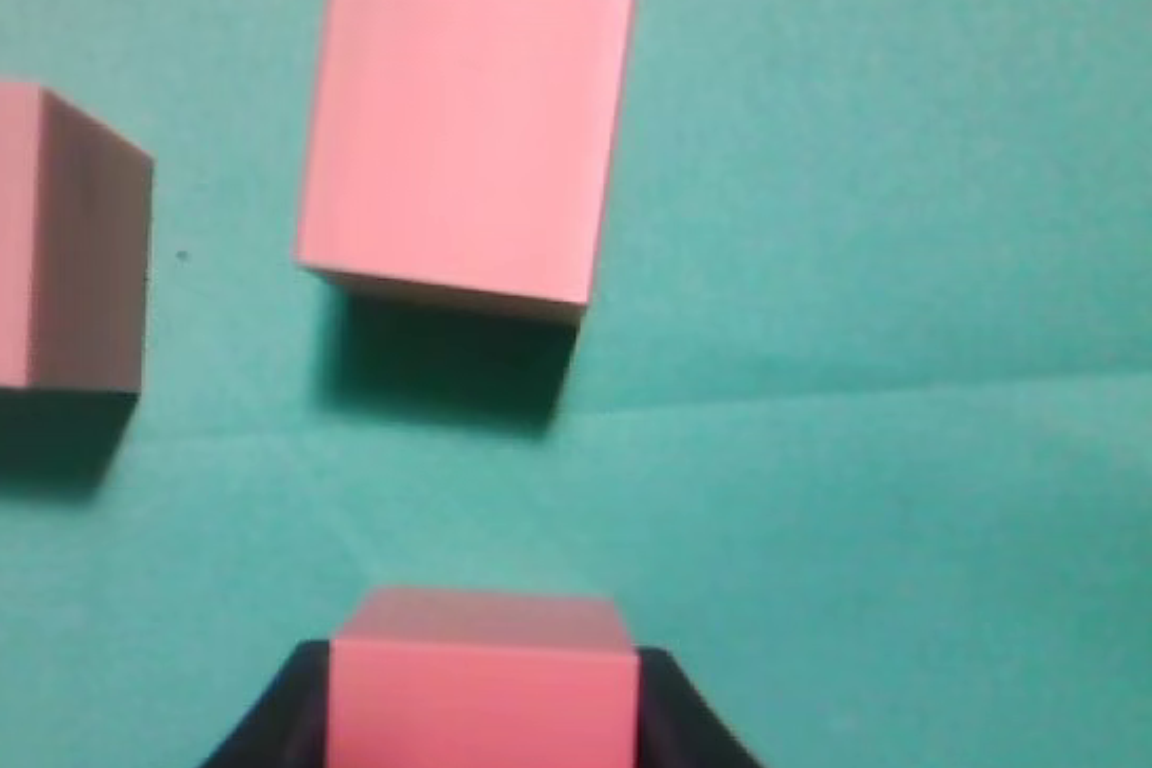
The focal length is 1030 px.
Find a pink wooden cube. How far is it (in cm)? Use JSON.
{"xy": [467, 100], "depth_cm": 10.0}
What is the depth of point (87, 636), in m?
0.13
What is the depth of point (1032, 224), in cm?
12.5
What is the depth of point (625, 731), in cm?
9.9
